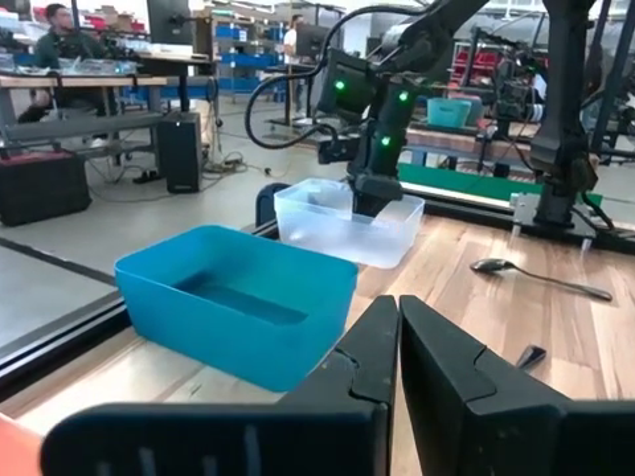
- the surface at (128, 53) → the surface at (54, 44) length (feet): 2
- measured distance the surface at (487, 343) to the surface at (188, 130) (feet): 11
- deeper object, the surface at (146, 263) vs the surface at (188, 130): surface at (188, 130)
- range to the surface at (128, 53) (feet): 12
- Distance (the surface at (222, 196), the surface at (95, 370)) (feet): 11
- the surface at (222, 196) vs the surface at (487, 343) closest: surface at (487, 343)
